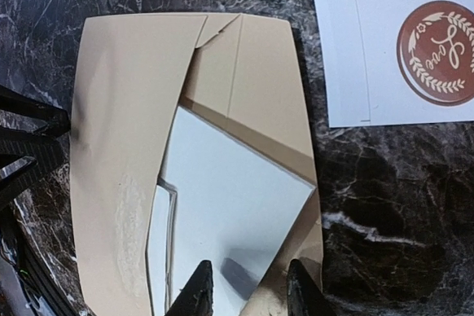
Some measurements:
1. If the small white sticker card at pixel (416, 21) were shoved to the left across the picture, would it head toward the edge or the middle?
The middle.
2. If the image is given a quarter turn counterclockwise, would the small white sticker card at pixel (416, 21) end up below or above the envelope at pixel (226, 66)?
Above.
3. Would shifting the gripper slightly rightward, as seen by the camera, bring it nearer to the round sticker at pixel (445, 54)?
Yes.
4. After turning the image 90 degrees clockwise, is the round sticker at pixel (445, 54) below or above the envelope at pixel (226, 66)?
Below.
